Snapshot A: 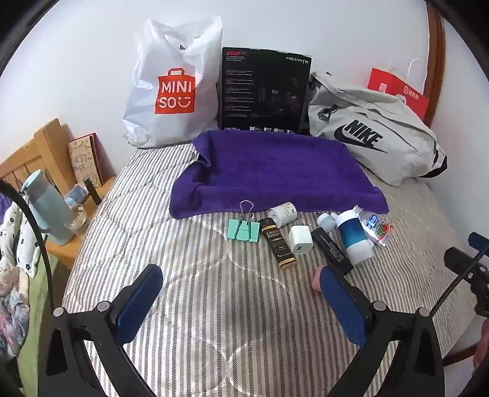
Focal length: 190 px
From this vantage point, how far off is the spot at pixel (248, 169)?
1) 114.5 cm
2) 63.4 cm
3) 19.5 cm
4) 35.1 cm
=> 4
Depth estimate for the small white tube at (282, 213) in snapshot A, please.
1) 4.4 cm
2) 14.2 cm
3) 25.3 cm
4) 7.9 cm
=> 3
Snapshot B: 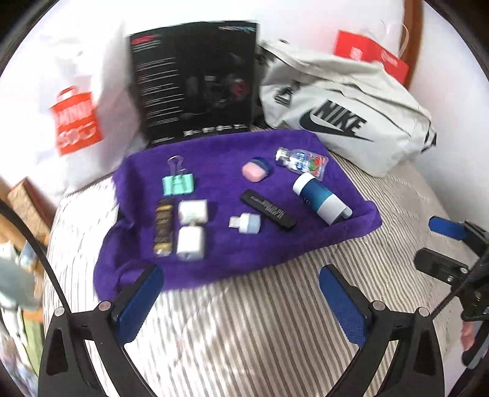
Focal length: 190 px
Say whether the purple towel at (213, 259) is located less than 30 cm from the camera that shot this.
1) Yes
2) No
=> 1
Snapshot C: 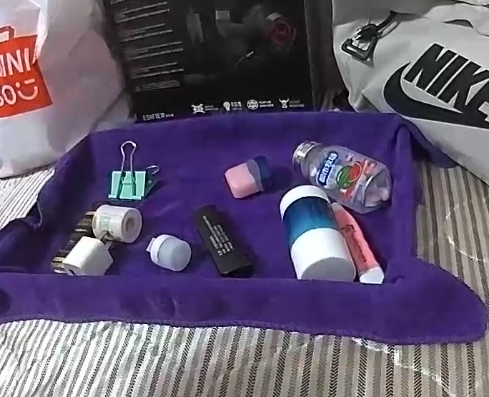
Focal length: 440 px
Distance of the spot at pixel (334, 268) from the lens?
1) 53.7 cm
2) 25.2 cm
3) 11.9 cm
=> 2
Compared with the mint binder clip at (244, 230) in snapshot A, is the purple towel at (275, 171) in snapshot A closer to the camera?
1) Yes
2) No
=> 2
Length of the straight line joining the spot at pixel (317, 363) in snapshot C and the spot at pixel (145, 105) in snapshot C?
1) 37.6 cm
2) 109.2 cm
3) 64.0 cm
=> 1
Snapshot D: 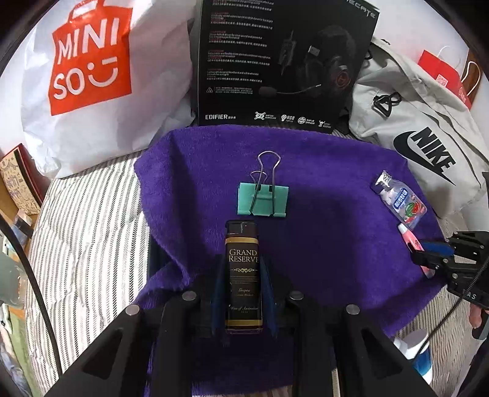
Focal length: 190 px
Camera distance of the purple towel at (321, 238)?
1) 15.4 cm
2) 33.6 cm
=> 1
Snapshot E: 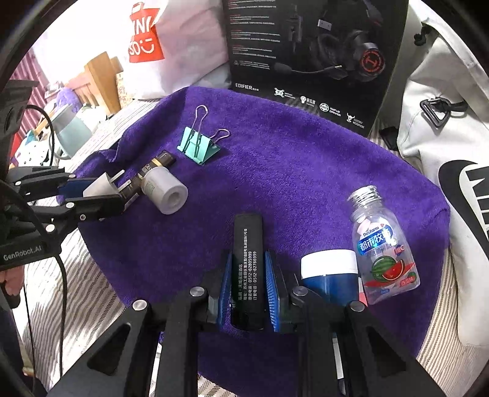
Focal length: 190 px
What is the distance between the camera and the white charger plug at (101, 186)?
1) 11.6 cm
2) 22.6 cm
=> 1
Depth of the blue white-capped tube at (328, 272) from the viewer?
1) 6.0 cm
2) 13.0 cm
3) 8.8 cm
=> 3
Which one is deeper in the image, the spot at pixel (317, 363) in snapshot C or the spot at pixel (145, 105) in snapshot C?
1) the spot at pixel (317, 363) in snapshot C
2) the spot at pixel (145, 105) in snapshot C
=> 2
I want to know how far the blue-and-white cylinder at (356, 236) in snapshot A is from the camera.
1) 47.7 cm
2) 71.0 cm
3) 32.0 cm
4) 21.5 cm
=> 4
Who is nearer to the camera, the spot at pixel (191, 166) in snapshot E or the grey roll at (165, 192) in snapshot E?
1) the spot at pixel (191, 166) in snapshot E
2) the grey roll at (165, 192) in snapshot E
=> 2
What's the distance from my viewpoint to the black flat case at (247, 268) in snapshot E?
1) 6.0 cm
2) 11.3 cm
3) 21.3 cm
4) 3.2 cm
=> 2
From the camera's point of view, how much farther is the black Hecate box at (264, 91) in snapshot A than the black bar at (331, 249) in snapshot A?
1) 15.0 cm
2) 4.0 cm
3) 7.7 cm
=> 1
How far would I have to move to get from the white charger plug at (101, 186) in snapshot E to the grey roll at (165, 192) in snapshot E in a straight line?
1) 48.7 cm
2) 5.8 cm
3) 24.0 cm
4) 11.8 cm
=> 2
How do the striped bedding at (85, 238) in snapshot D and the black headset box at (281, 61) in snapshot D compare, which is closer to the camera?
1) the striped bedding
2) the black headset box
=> 1
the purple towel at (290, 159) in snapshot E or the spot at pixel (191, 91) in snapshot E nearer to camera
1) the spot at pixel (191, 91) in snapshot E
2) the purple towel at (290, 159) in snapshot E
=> 2
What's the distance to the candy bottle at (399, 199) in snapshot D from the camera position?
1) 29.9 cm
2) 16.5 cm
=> 2
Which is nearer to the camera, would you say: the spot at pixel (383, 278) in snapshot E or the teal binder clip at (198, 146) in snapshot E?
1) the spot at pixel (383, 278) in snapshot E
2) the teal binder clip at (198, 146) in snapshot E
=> 1
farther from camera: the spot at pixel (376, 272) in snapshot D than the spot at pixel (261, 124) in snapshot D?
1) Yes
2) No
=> 2
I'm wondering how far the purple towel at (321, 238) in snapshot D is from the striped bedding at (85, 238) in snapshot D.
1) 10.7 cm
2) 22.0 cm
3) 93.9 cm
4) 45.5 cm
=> 2
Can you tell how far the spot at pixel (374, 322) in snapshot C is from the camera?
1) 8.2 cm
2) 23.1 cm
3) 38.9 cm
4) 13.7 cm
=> 2
